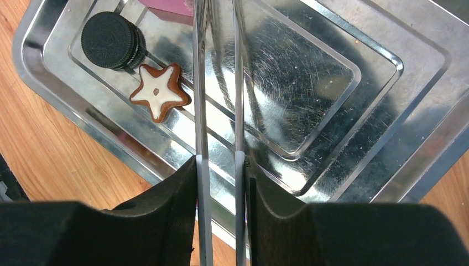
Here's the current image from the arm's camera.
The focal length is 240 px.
(1) Suppose a check flags an error unless the black disc sits left of the gripper from the camera's view. Would the check pass?
Solution: Yes
(2) If the image were mistakenly rotated a full 360 degrees, which side of centre would the star land on, left or right?
Solution: Left
(3) Dragging the star to the left in the image: away from the centre or toward the centre?
Solution: Away from the centre
(4) If this photo were flipped upside down, would the star appear above the black disc?
Solution: Yes
(5) Which answer, left or right, is the true side of the gripper where the black disc sits in the camera view?
Solution: Left
